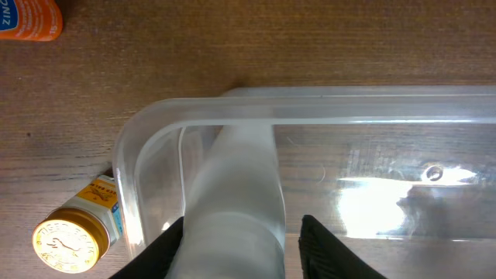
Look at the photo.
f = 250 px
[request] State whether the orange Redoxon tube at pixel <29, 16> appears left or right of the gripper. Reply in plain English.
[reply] To reach the orange Redoxon tube at pixel <29, 16>, the hand has to go left.
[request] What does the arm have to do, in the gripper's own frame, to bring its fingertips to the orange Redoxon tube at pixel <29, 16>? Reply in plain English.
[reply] Using the gripper's own axes, the move from the fingertips to the orange Redoxon tube at pixel <29, 16> is 11.3 centimetres to the left, 7.3 centimetres up and 7.3 centimetres forward.
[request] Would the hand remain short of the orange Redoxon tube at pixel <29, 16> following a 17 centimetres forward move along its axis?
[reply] no
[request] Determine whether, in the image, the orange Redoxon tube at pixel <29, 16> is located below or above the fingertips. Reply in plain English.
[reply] The orange Redoxon tube at pixel <29, 16> appears above the fingertips in the image.
